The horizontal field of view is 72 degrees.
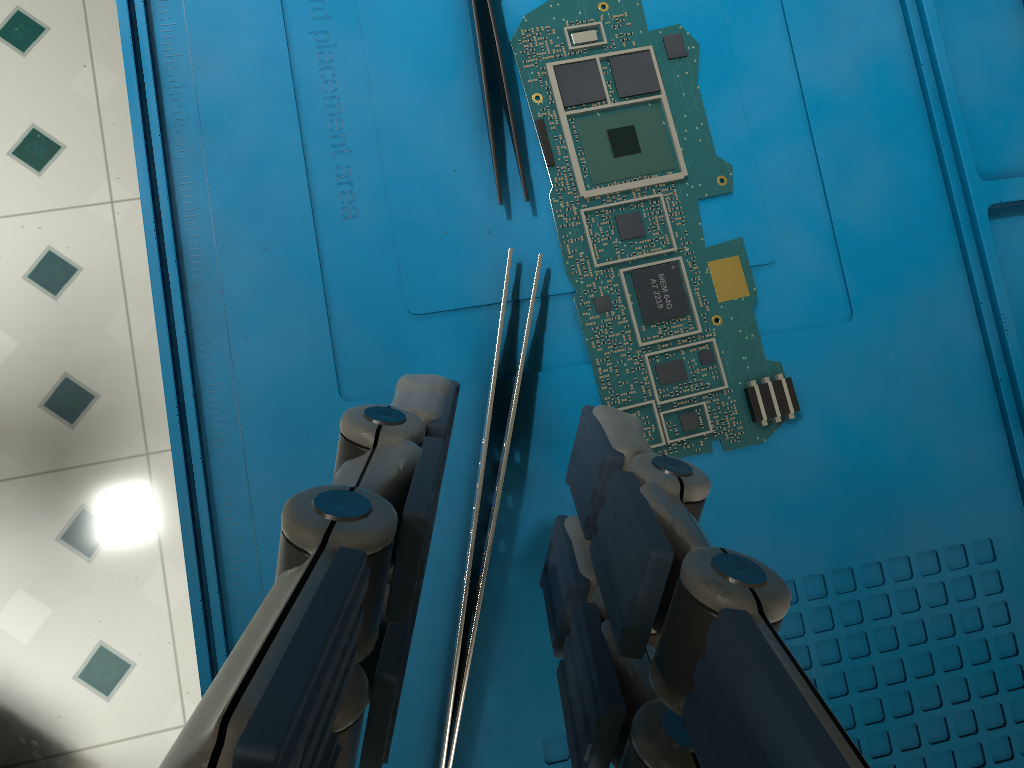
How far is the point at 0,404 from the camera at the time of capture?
33.50 inches

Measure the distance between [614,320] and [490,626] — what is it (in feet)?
0.318

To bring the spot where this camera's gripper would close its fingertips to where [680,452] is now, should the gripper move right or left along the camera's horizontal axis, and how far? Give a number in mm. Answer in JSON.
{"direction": "right", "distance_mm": 52}

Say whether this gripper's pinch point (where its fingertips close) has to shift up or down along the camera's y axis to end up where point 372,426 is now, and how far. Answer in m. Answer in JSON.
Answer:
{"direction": "up", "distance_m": 0.023}

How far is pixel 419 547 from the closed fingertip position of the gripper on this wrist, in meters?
0.048

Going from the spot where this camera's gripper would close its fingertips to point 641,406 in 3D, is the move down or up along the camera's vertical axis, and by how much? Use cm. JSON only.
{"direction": "up", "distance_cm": 2.3}

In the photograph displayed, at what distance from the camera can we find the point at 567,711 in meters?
0.127

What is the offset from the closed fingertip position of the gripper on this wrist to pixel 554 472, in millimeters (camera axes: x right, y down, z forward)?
(14, -4, 63)

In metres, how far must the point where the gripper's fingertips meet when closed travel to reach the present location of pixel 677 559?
0.046

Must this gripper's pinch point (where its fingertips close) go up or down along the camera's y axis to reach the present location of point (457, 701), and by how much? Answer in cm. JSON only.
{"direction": "down", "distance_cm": 5.7}

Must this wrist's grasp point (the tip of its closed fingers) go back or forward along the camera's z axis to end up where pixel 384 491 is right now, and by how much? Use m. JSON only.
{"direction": "back", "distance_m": 0.041}

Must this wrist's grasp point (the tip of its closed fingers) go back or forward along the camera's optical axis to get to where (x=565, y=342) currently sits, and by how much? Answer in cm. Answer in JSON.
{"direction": "forward", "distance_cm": 7.0}

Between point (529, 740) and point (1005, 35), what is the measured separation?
0.917ft

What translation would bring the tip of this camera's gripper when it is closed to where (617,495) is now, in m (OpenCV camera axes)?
(0.020, -0.011, -0.025)

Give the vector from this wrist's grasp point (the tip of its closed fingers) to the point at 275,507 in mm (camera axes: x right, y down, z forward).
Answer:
(-65, 5, 53)

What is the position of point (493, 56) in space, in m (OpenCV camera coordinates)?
(-0.006, -0.102, 0.222)

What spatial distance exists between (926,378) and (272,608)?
21.8cm

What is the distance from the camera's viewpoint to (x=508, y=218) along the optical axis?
21.7cm

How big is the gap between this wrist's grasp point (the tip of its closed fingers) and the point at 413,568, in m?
0.047

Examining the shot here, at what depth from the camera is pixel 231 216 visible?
208 mm
